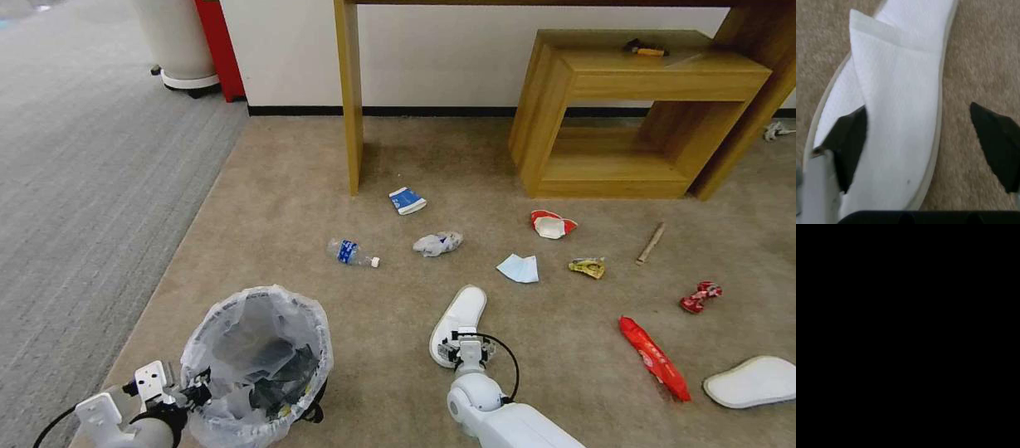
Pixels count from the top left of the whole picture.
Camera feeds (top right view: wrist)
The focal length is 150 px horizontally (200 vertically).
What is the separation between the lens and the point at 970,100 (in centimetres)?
16.2

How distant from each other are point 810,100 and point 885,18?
10.9cm

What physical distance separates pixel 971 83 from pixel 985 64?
0.032 m

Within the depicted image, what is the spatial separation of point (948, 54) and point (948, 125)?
0.229ft

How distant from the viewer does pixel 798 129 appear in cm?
12.8

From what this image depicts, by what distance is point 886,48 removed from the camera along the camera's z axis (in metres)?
0.162

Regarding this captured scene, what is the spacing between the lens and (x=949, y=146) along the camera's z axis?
0.465ft

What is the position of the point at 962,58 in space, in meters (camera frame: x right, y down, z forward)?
(0.067, -0.049, 0.181)

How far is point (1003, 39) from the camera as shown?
20.4cm

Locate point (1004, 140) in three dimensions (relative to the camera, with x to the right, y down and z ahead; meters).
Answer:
(0.059, 0.013, 0.091)

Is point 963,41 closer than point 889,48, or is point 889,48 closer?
point 889,48

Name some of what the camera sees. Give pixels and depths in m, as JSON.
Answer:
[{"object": "slipper", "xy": [899, 102], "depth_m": 0.151}]

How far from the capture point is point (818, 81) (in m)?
0.146

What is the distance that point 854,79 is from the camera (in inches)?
5.93

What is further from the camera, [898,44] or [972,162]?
[898,44]

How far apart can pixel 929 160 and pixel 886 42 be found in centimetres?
10.3

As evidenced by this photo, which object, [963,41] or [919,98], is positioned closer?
[919,98]

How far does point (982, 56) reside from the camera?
0.187 meters
